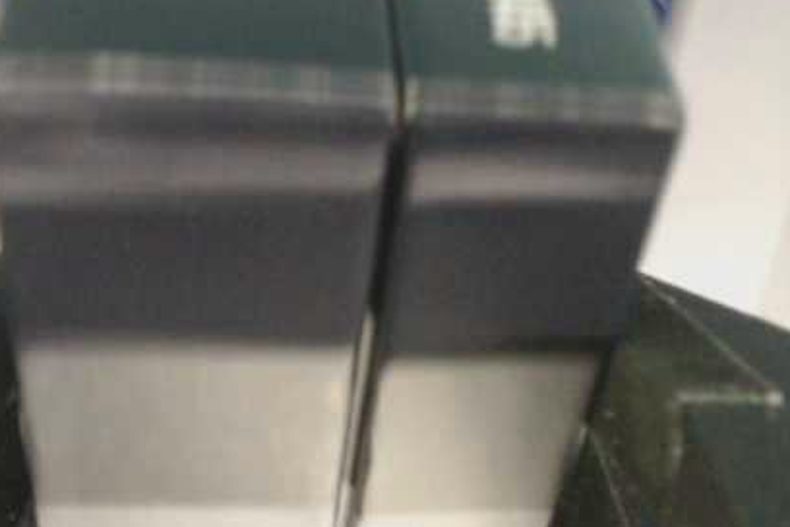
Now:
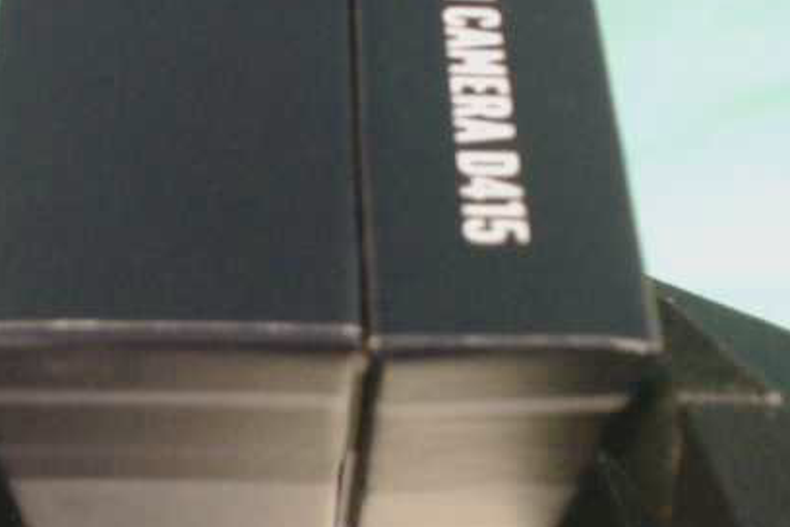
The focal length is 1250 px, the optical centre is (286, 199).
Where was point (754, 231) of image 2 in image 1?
out of view
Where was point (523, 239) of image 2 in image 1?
moved
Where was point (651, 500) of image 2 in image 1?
on the gripper
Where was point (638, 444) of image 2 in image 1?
on the gripper
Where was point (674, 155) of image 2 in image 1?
out of view
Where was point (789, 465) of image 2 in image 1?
on the gripper
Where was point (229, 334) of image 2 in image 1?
moved
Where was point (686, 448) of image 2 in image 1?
on the gripper
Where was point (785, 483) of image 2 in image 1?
on the gripper
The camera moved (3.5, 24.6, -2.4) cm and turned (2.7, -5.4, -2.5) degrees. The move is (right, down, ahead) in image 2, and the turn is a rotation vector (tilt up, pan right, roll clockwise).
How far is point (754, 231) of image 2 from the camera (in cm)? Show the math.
Match in image 1: out of view, so can't triangulate
Estimated depth: about 46.0 cm
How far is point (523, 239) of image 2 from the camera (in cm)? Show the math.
Match in image 1: it moved, so can't triangulate
Estimated depth: about 8.9 cm
